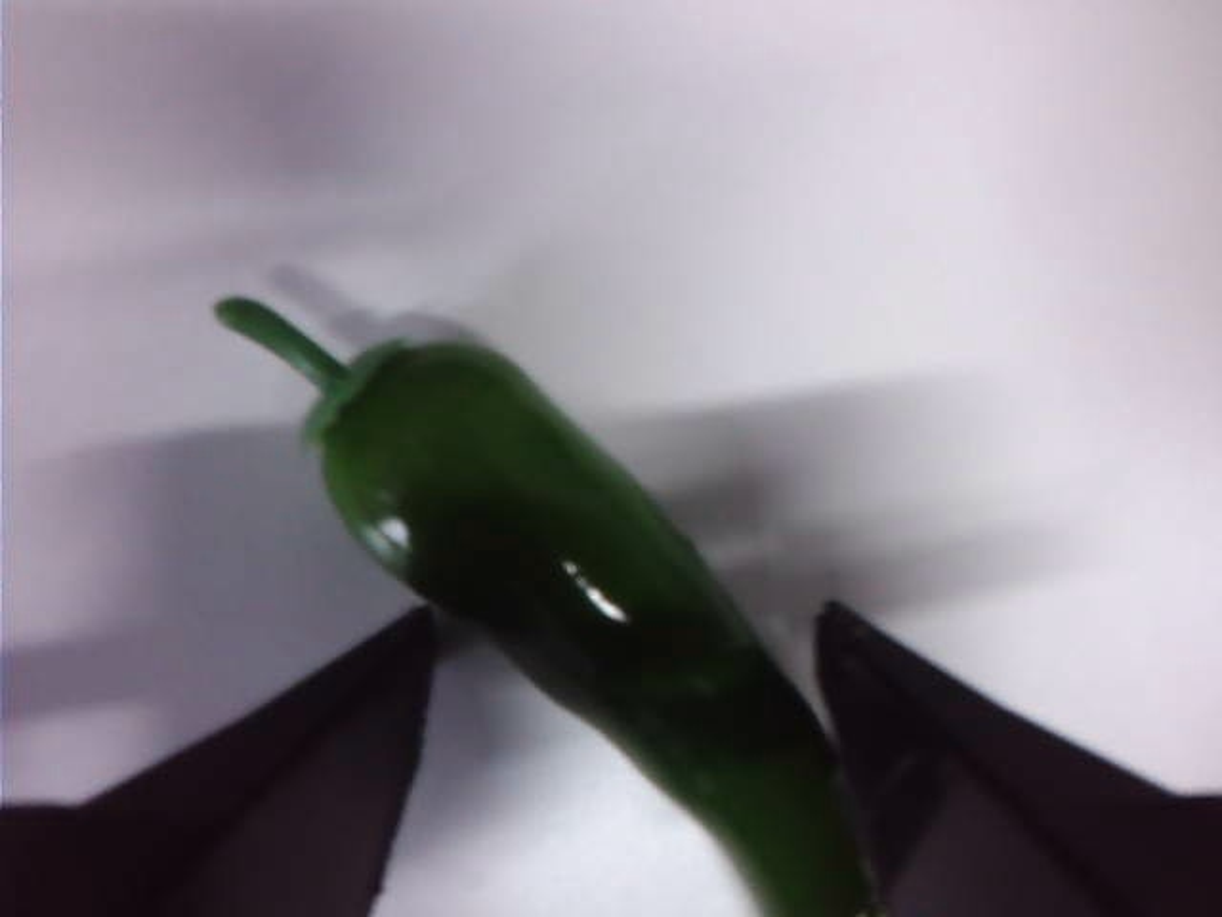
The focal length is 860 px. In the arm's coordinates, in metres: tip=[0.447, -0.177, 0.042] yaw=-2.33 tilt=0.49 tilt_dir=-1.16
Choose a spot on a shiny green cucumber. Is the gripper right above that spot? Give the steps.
Shiny green cucumber: pixel (556, 575)
Where the gripper would land: (625, 635)
Gap right in the image ≈ -0.013 m
Gap up in the image ≈ 0.010 m
Image right, in the arm's axes = (cos(yaw), sin(yaw)) = (cos(-2.33), sin(-2.33)) = (-0.688, -0.725)
Image up, in the arm's axes = (-sin(yaw), cos(yaw)) = (0.725, -0.688)
Move = gap right * image right + gap up * image up = -0.013 * (-0.688, -0.725) + 0.010 * (0.725, -0.688) = (0.016, 0.003) m
New position = tip + move = (0.447, -0.177) + (0.016, 0.003) = (0.463, -0.174) m
Distance to move = sqrt(0.016^2 + 0.003^2) = 0.016 m
Lined up (within 0.02 m)? 0.016 < 0.02, so yes
